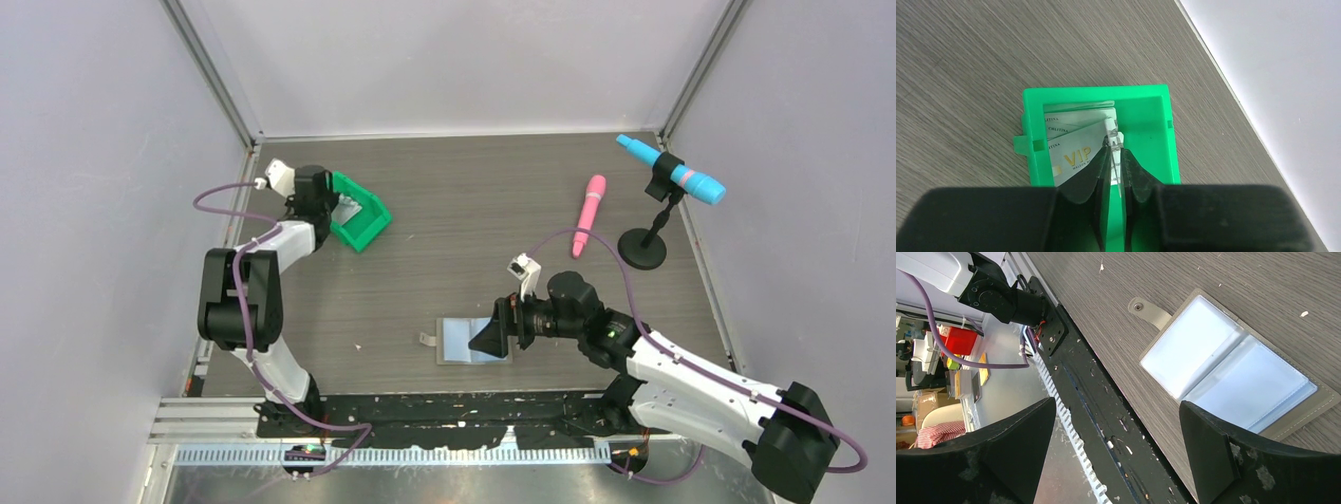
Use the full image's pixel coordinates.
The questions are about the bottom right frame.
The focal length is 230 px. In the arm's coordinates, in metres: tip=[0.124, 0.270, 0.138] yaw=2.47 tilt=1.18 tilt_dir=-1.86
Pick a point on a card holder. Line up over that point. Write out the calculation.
Card holder: pixel (1221, 367)
Where the gripper would land: (1195, 407)
Offset right in the image ≈ 0.033 m
Offset up in the image ≈ 0.037 m
Image right, in the arm's axes = (cos(yaw), sin(yaw)) = (cos(2.47), sin(2.47)) = (-0.783, 0.622)
Image up, in the arm's axes = (-sin(yaw), cos(yaw)) = (-0.622, -0.783)
Move = offset right × image right + offset up × image up = 0.033 × (-0.783, 0.622) + 0.037 × (-0.622, -0.783) = (-0.049, -0.008) m
Goal = tip + move = (0.124, 0.270) + (-0.049, -0.008) = (0.075, 0.262) m
Distance to move = √((-0.049)² + (-0.008)²) = 0.050 m
Lined up already (within 0.02 m)? 0.050 ≥ 0.02, so no
